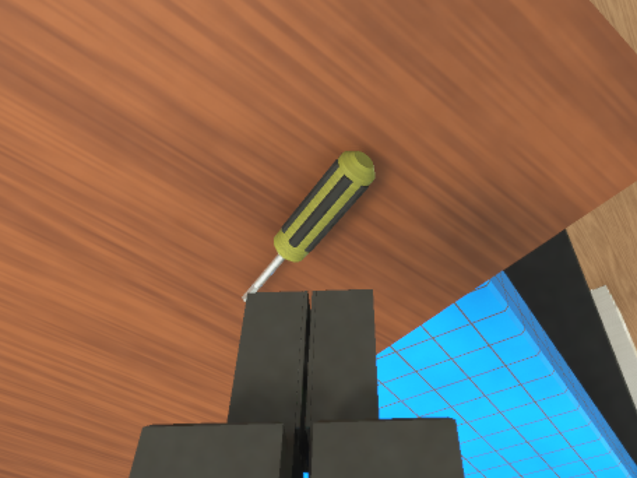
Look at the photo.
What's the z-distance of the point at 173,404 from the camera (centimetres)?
31 centimeters
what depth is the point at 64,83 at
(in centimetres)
18 centimeters
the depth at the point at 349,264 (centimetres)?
23 centimeters
